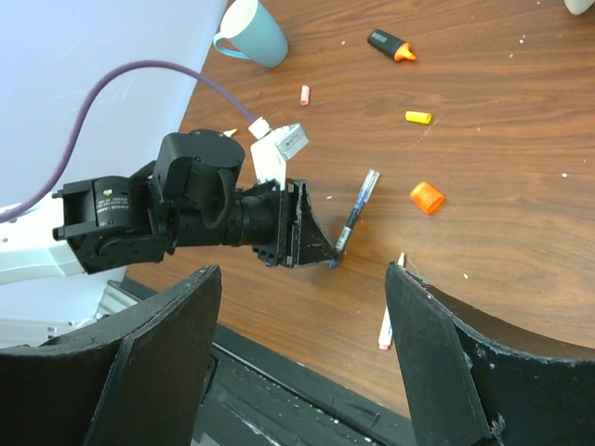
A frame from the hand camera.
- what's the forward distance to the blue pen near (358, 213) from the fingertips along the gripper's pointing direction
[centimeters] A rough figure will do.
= 24
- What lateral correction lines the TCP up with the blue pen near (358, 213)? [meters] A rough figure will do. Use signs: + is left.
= -0.07
